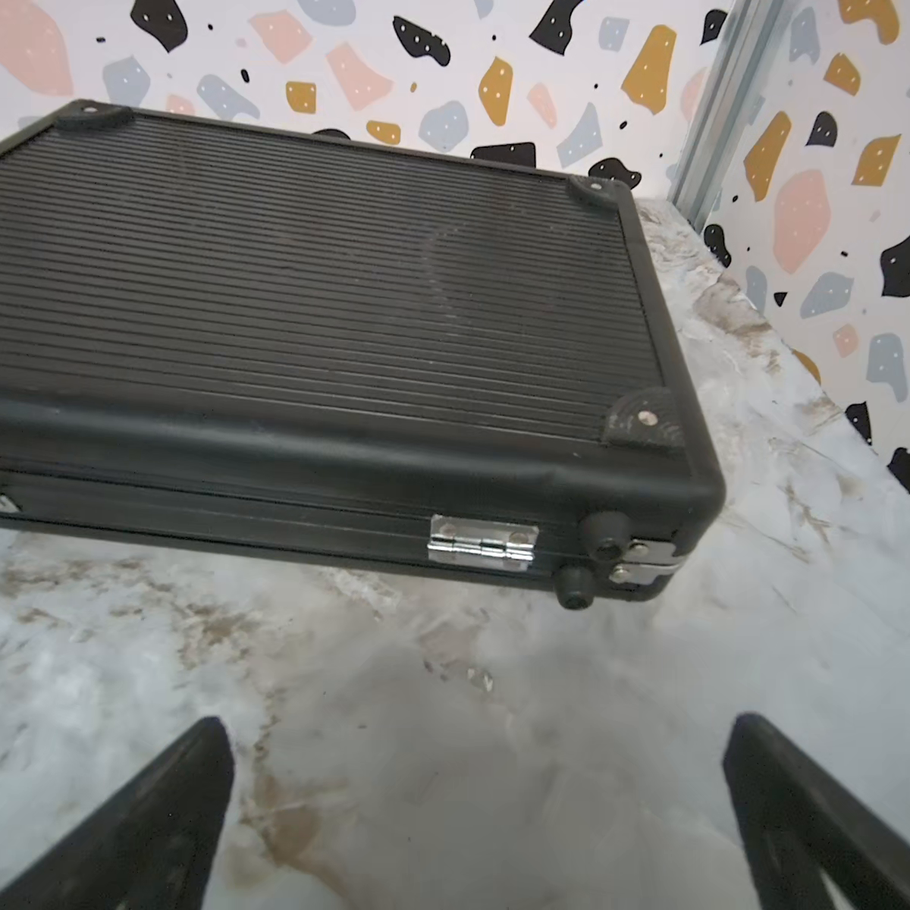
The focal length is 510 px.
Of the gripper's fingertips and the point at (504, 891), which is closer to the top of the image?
the gripper's fingertips
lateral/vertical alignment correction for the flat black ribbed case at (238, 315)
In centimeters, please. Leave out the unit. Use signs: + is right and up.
[-8, +5]
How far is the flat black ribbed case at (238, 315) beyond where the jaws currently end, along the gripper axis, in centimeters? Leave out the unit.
10
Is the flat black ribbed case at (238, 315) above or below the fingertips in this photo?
above
